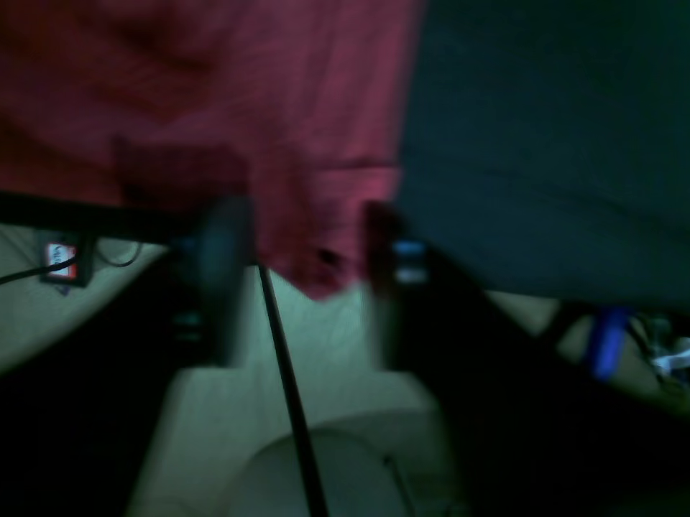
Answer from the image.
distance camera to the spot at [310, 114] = 5in
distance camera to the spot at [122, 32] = 4in
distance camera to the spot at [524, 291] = 8in
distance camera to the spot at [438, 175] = 6in
